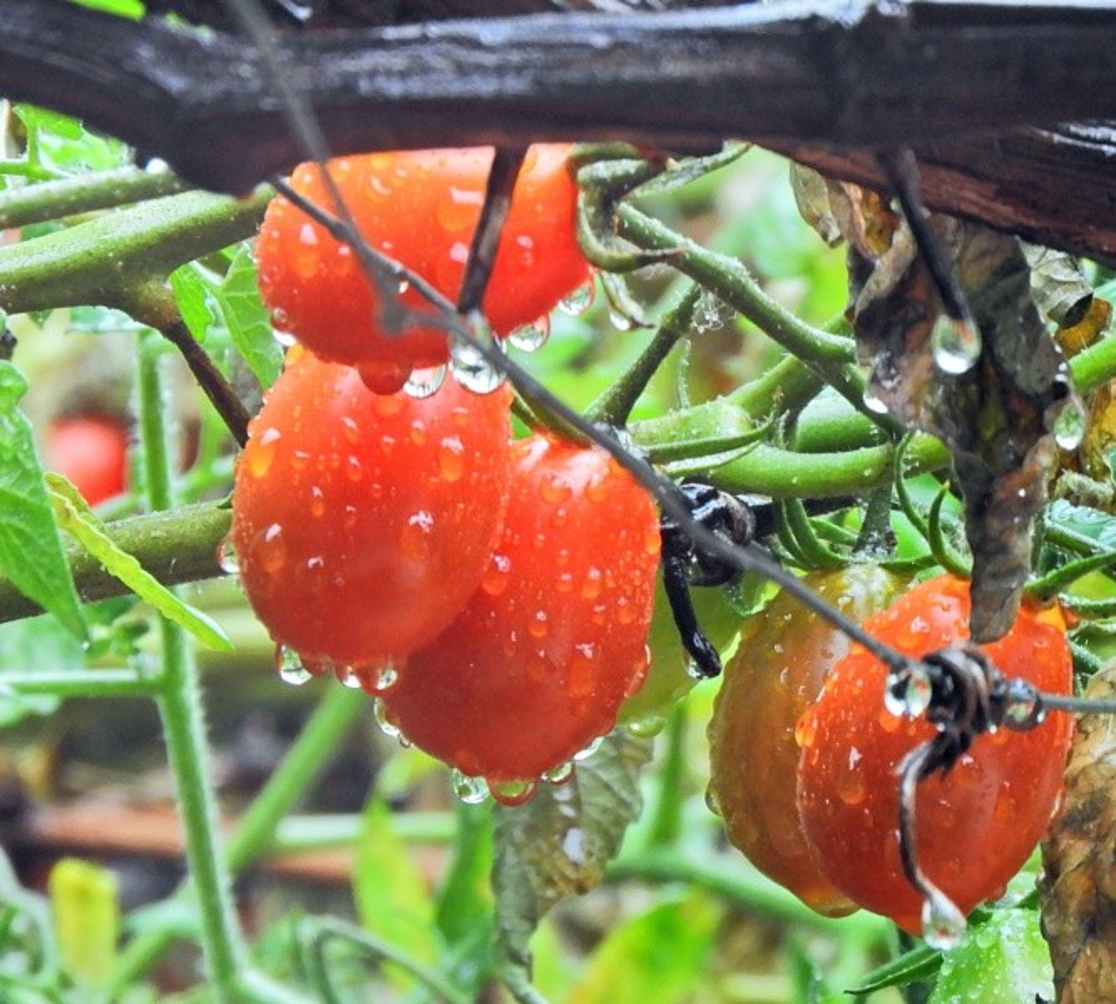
Input: What's the physical length of the ripe tomato cluster at (437, 484)?
(1) 38 cm
(2) 5 cm
(3) 19 cm
(4) 10 cm
Output: 4
Input: How wide does the hand have to open to take the ripe tomato cluster at (437, 484)?
(1) 11 cm
(2) 3 cm
(3) 1 cm
(4) 6 cm
Output: 4
Input: Range to the dried brown leaf at (971, 399)?
(1) 16 cm
(2) 35 cm
Output: 2
Input: Ignore everything else; how wide is the red tomato at (949, 804)?
(1) 4 cm
(2) 2 cm
Output: 1
Input: How long is the dried brown leaf at (971, 399) please?
(1) 13 cm
(2) 6 cm
Output: 2
Input: Find the distance between the red tomato at (949, 804) and the camera.
(1) 76 cm
(2) 39 cm
Output: 2
Input: Estimate depth: the ripe tomato cluster at (437, 484).
(1) 252 cm
(2) 38 cm
(3) 134 cm
(4) 72 cm
Output: 2
